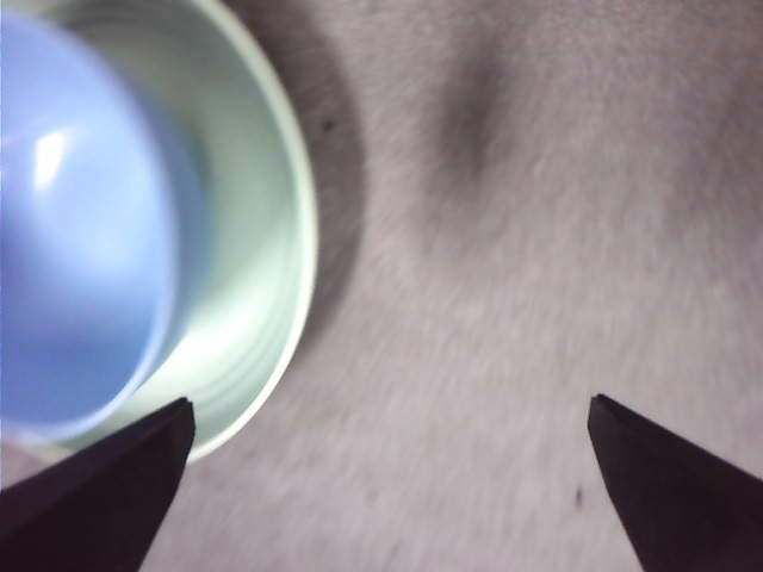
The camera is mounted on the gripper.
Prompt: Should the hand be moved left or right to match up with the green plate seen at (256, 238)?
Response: left

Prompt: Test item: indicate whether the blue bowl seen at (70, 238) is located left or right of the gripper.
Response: left

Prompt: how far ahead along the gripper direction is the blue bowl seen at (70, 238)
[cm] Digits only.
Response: 12.3

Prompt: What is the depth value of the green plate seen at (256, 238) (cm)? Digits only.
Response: 21.7

